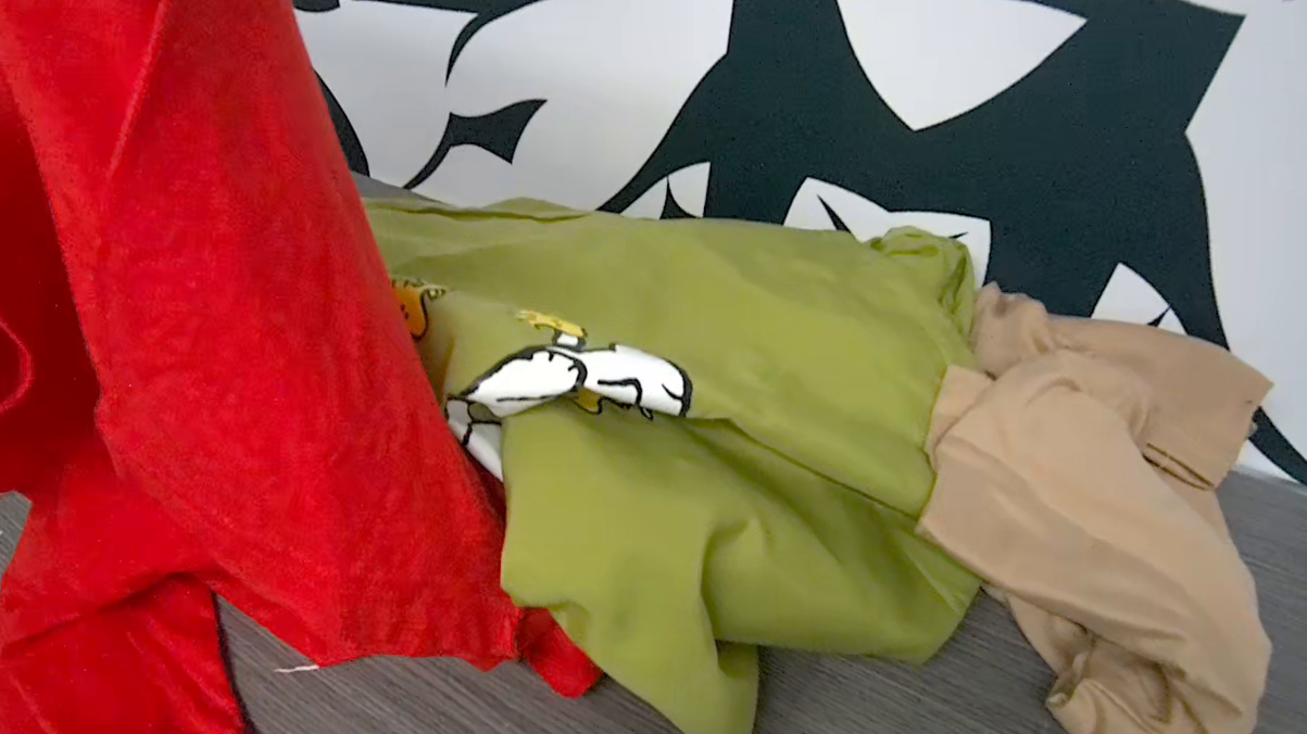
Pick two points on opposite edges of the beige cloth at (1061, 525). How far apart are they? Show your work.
True size: about 11.8 cm
Edges: (933, 493), (1250, 574)
Size in pixels = sqrt((1250 - 933)^2 + (574 - 493)^2) = 327 px
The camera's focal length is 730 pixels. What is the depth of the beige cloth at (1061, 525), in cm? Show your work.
Distance = focal length * true size / size in pixels = 730 * 11.8 / 327 = 26.3 cm
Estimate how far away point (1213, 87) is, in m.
0.33
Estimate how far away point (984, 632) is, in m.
0.31
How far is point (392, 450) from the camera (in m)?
0.21
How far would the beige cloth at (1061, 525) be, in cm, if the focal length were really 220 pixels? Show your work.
Distance = focal length * true size / size in pixels = 220 * 11.8 / 327 = 7.9 cm
